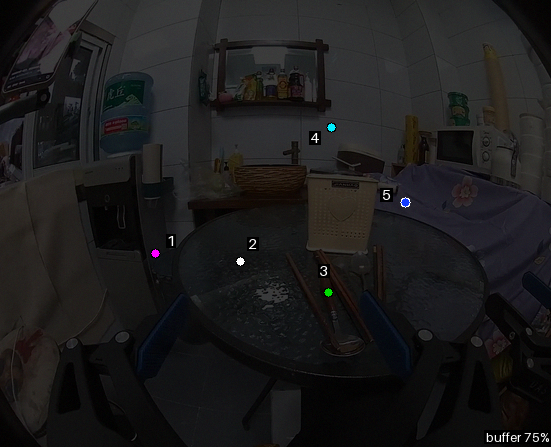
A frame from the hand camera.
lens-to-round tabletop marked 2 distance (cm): 40
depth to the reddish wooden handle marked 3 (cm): 28
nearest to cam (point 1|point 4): point 1
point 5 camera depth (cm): 84
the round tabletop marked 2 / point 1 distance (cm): 72
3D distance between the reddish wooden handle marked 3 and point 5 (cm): 80
